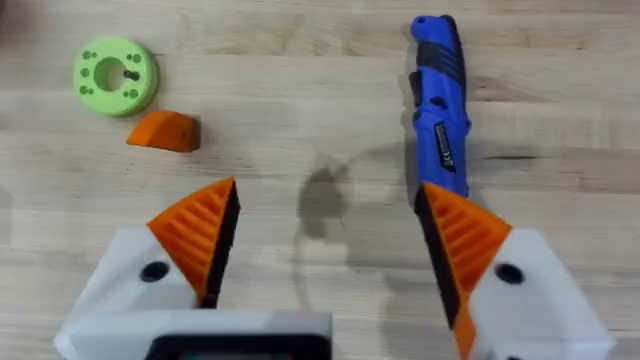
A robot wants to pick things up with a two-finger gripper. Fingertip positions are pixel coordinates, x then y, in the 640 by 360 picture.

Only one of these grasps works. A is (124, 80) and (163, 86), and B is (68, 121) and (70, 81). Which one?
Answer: A

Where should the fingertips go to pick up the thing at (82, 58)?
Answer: [[103, 122], [120, 79]]

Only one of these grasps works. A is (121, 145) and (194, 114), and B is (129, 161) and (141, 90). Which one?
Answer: A

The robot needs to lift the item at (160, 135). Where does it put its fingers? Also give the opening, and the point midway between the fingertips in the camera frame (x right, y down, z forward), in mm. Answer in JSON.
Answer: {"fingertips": [[153, 166], [167, 95]], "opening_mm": 70, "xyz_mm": [-158, -42, 353]}

